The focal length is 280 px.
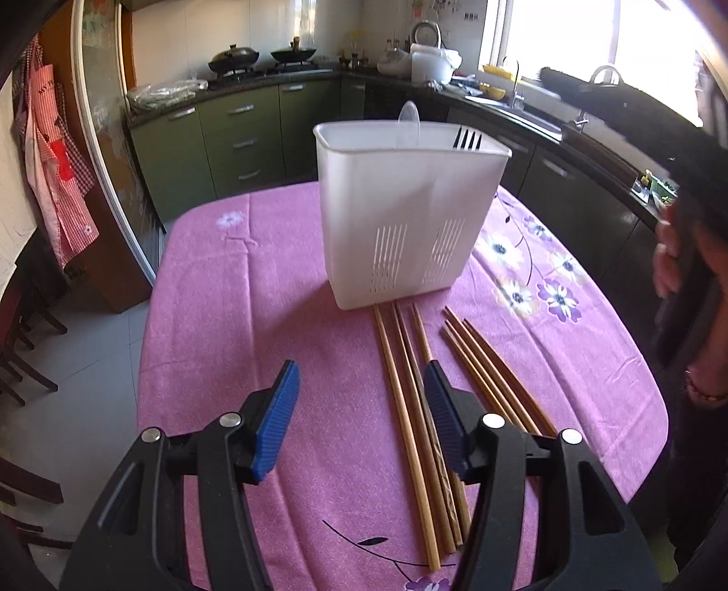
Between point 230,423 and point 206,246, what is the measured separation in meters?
0.31

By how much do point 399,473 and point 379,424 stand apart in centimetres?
4.3

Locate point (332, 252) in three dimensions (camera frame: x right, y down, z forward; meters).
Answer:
(-0.021, -0.035, 0.213)

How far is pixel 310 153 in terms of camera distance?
1667 mm

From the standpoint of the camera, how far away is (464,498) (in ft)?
0.52

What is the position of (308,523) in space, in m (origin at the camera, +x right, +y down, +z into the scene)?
(-0.037, 0.158, 0.147)

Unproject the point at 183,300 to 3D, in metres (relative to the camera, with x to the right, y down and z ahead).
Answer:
(-0.196, 0.002, 0.266)

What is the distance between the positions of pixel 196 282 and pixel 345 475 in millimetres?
255

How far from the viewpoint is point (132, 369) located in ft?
2.92

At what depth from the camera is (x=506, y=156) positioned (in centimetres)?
17.0

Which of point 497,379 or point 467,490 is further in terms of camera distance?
point 497,379

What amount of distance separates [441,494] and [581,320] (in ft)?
0.90

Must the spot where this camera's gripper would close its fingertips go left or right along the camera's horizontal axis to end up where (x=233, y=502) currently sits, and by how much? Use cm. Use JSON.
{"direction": "left", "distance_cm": 2.9}

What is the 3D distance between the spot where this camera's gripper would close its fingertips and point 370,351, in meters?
0.11

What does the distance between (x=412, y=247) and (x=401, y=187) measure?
0.06 meters

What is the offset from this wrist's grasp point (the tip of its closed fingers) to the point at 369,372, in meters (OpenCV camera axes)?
(0.008, 0.027, 0.099)

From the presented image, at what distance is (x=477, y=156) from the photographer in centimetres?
16.5

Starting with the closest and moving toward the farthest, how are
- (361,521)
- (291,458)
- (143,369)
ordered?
(361,521)
(291,458)
(143,369)

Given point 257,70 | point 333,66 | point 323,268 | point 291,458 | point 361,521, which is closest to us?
point 361,521

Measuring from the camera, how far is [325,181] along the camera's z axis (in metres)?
0.18

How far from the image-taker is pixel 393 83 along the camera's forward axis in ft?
3.43

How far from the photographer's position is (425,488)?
166 mm

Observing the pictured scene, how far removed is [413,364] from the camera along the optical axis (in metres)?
0.23

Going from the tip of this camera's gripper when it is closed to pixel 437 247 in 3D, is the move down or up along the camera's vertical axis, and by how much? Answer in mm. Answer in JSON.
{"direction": "up", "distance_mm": 79}

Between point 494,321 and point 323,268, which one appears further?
point 323,268

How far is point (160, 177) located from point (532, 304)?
1.78 meters

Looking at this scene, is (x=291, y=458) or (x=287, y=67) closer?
(x=291, y=458)
